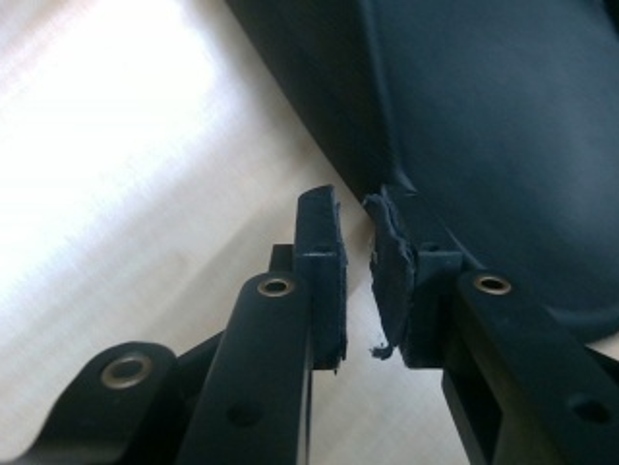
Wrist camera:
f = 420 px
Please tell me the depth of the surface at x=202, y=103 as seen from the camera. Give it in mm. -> 127 mm.
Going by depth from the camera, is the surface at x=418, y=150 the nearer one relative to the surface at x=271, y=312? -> No.
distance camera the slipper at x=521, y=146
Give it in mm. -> 125 mm.
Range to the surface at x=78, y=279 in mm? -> 117 mm.
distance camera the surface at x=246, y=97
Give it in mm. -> 129 mm.
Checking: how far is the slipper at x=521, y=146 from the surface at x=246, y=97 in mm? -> 85 mm.
